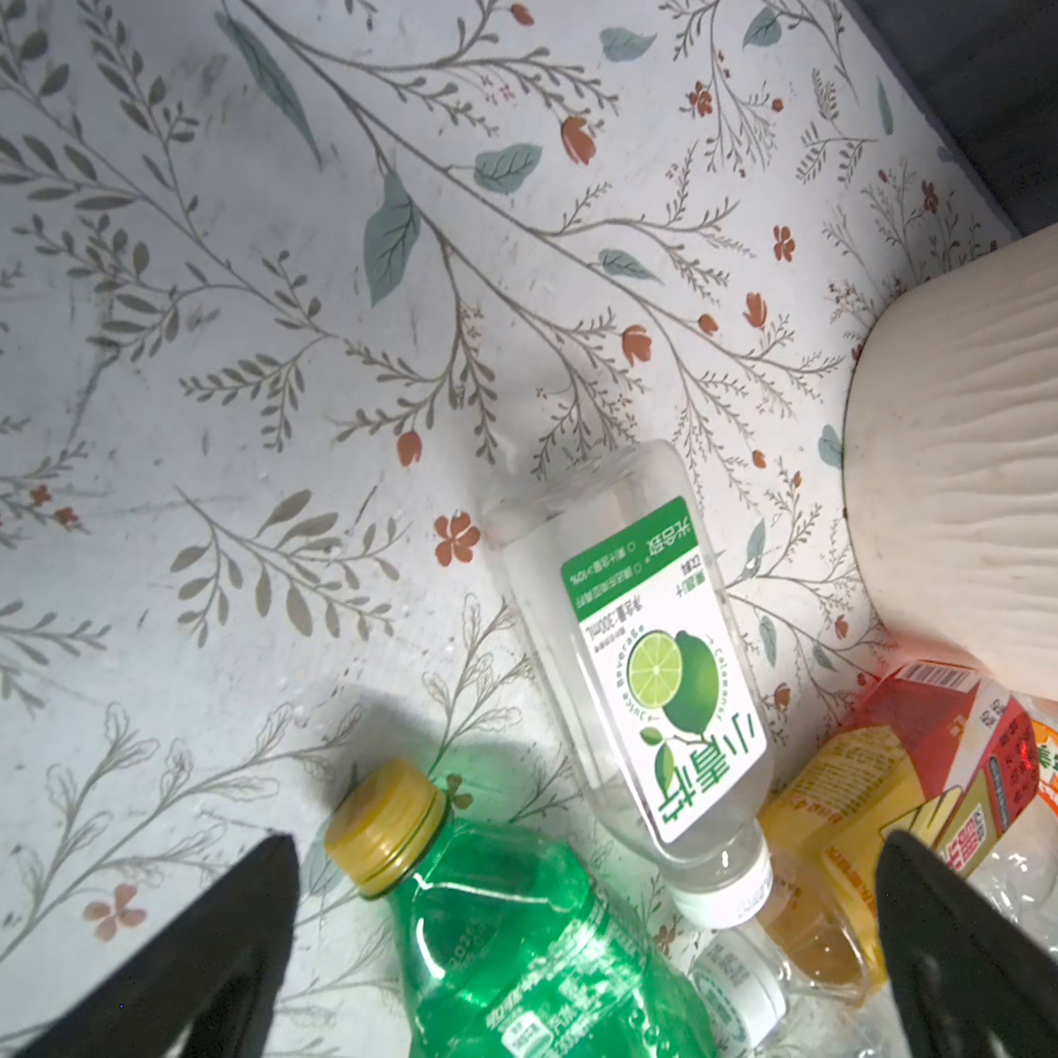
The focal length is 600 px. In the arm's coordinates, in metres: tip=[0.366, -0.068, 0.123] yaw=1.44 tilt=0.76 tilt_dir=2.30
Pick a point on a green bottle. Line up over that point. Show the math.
Green bottle: pixel (533, 972)
Going straight down, the gripper lands at: (394, 729)
Offset right in the image ≈ 0.031 m
Offset up in the image ≈ -0.059 m
Image right, in the arm's axes = (cos(yaw), sin(yaw)) = (cos(1.44), sin(1.44)) = (0.130, 0.991)
Image up, in the arm's axes = (-sin(yaw), cos(yaw)) = (-0.991, 0.130)
Move = offset right × image right + offset up × image up = 0.031 × (0.130, 0.991) + (-0.059) × (-0.991, 0.130) = (0.062, 0.023) m
Goal = tip + move = (0.366, -0.068) + (0.062, 0.023) = (0.428, -0.045) m
Distance to move = √(0.062² + 0.023²) = 0.066 m
Lined up before moving (within 0.02 m)? 0.066 ≥ 0.02, so no
